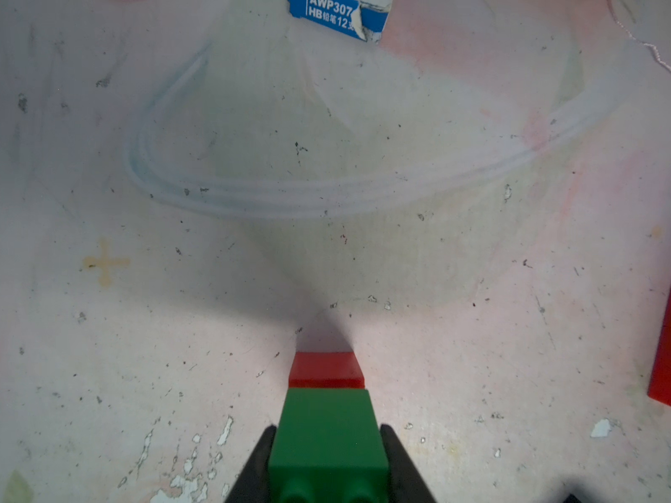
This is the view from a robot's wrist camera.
[INFO] the green brick at pixel (x=326, y=426) depth from viewpoint: 7.9 cm
[INFO] the point at (x=28, y=396) distance to camera: 14.4 cm
[INFO] the point at (x=305, y=245) camera range: 14.9 cm
